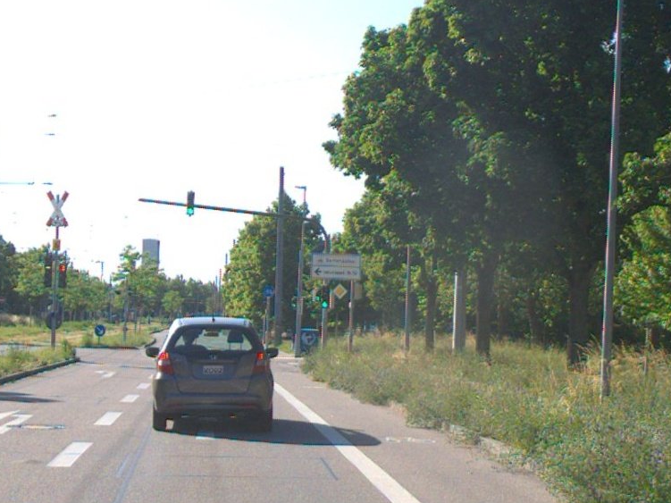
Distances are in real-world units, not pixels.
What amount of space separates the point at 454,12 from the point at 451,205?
16.5 feet

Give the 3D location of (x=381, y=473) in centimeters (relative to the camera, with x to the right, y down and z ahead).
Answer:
(45, 211, 1439)

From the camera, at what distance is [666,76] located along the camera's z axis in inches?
1258

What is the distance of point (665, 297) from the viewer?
56977mm

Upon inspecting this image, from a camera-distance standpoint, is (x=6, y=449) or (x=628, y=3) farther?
(x=628, y=3)

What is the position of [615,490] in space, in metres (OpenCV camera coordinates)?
(2.01, 1.65, 10.48)

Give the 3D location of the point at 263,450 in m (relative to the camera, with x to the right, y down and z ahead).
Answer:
(-0.85, 2.22, 16.73)

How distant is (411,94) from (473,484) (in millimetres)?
23472

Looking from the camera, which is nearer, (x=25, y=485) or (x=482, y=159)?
(x=25, y=485)

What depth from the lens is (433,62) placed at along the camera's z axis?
3394 cm

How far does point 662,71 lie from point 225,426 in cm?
1554

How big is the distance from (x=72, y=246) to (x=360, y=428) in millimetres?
32445

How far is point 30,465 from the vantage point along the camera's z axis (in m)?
14.5

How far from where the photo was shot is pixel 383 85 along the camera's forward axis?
3699cm

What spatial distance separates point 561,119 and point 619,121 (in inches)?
95.9

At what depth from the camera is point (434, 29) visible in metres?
33.6

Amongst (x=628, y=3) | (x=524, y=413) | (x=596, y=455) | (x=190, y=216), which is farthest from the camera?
(x=190, y=216)

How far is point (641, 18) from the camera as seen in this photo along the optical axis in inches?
1251

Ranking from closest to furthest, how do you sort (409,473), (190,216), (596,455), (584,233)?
(596,455) → (409,473) → (584,233) → (190,216)

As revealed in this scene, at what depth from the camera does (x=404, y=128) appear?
117 feet

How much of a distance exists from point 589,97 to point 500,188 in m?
2.63

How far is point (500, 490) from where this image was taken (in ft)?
43.2

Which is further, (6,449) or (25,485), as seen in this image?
(6,449)
